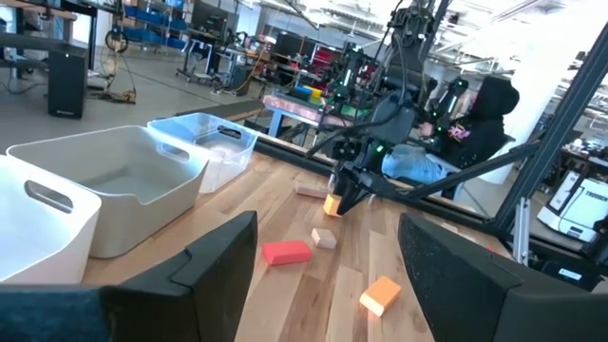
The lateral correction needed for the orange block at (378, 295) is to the right.
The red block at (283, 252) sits thirty centimetres from the gripper's fingertips.
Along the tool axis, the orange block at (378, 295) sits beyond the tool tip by twenty centimetres.
